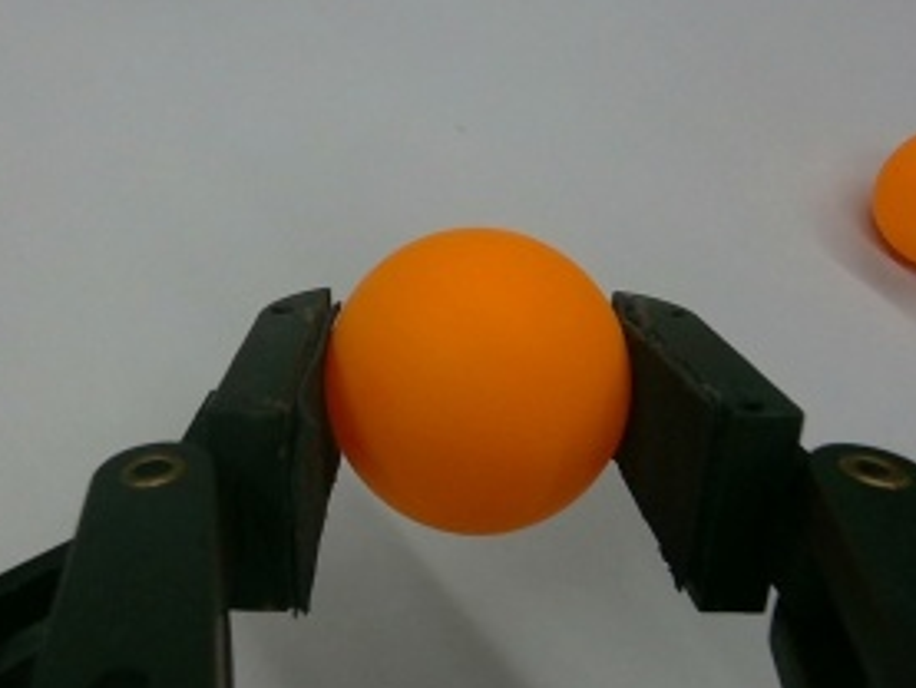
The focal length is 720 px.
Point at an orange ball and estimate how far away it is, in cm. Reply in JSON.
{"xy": [477, 378], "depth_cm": 7.3}
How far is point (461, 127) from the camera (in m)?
0.213
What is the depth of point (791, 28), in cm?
25.4
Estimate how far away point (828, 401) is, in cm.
17.7
